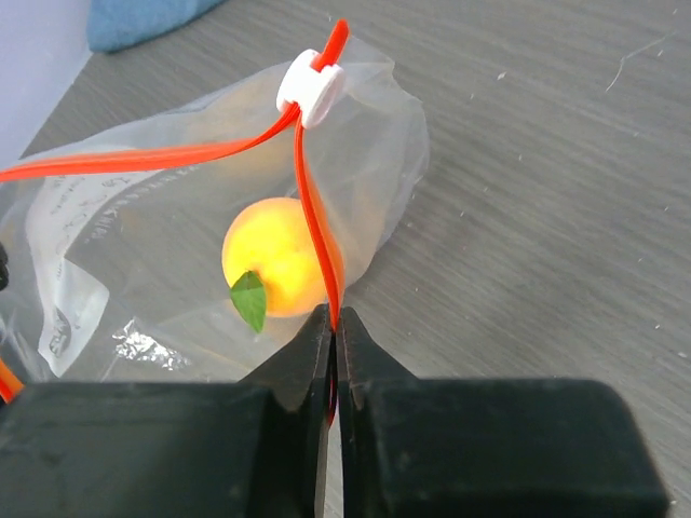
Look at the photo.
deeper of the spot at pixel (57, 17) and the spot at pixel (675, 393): spot at pixel (57, 17)
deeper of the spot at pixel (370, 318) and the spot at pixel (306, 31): spot at pixel (306, 31)
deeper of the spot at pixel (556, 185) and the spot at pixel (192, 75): spot at pixel (192, 75)
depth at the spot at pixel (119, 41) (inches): 20
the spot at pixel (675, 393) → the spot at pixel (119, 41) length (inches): 25
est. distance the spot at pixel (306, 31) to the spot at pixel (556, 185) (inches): 11
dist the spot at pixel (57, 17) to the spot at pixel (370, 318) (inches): 22
